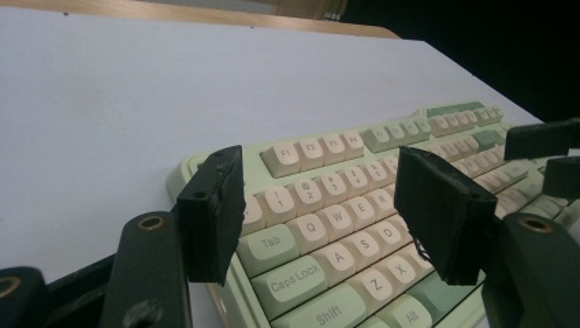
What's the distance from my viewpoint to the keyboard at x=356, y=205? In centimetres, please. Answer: 17.0 centimetres
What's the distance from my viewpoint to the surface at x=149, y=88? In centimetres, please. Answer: 23.8 centimetres
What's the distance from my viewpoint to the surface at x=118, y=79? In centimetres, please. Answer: 23.3 centimetres
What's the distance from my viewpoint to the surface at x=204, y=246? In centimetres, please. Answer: 7.3 centimetres
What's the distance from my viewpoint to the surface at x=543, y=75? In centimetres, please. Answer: 69.4 centimetres
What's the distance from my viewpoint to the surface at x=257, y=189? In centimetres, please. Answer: 16.1 centimetres
